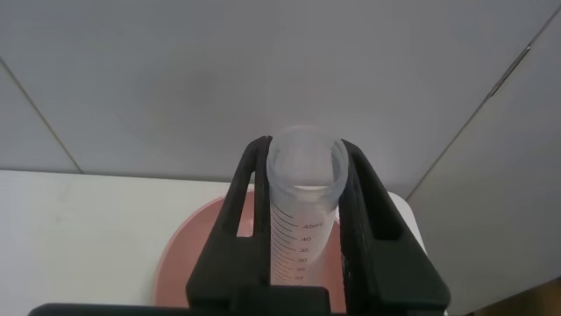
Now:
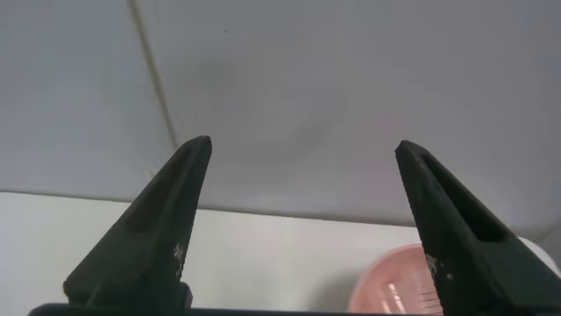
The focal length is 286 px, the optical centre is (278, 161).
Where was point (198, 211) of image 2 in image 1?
[84, 176]
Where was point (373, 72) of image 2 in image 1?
[186, 24]
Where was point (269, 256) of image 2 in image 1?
[146, 215]
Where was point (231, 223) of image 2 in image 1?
[115, 186]
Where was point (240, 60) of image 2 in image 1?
[58, 12]
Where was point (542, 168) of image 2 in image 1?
[383, 123]
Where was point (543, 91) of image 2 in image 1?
[347, 44]
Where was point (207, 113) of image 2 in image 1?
[51, 69]
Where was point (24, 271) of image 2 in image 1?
out of view
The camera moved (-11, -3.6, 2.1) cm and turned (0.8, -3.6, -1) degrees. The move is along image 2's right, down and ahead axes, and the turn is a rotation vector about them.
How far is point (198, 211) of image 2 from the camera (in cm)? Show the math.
In image 1: (84, 176)
Lens distortion: small
With the camera's turn undone = (84, 176) rotated by (-0.8, 3.6, 1) degrees = (109, 176)
Disparity in x = 109 − 198 = -89 px
Pixels from centre = 109 − 278 = -169 px
Depth = (focal length × move right − pixels from centre × move ahead) / disparity = (286 × (-11) − (-169) × 2.1) / (-89) = (-3146 − (-354.9)) / (-89) = -2791.1 / (-89) = 31.4 cm
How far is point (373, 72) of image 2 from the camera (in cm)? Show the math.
In image 1: (186, 24)
Lens distortion: small
With the camera's turn undone = (186, 24) rotated by (-0.8, 3.6, 1) degrees = (208, 30)
Disparity in x = 208 − 373 = -165 px
Pixels from centre = 208 − 278 = -70 px
Depth = (focal length × move right − pixels from centre × move ahead) / disparity = (286 × (-11) − (-70) × 2.1) / (-165) = (-3146 − (-147)) / (-165) = -2999 / (-165) = 18.2 cm
